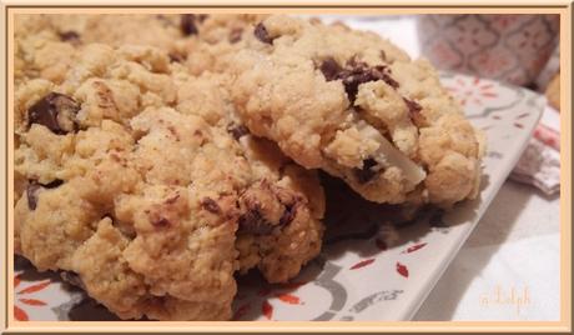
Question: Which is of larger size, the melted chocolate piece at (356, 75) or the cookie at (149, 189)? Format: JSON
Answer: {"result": "cookie"}

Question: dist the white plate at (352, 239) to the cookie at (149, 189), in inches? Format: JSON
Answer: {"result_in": 2.5}

